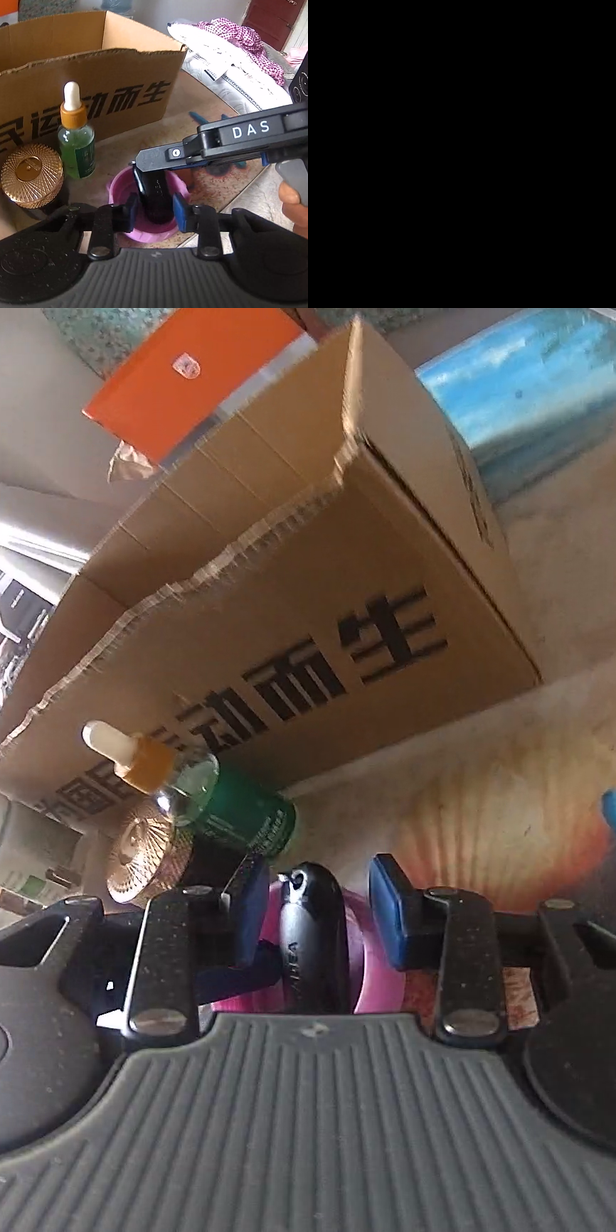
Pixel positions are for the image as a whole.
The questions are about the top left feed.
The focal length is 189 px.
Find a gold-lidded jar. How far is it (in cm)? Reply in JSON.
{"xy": [32, 175], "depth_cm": 12.6}
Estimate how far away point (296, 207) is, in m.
0.12
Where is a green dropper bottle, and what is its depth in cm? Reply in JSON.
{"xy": [76, 142], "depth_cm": 14.6}
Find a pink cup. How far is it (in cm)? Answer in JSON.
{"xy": [149, 232], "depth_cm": 13.3}
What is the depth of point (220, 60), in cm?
48.5
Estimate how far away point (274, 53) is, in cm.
68.9
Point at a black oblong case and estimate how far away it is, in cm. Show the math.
Location: (155, 195)
Edge pixels: (148, 171), (163, 223)
Size in pixels = √((163 - 148)² + (223 - 171)²) = 54 px
Real size ≈ 4.7 cm
Depth = focal length · real size / size in pixels = 189 · 4.7 / 54 = 16.5 cm
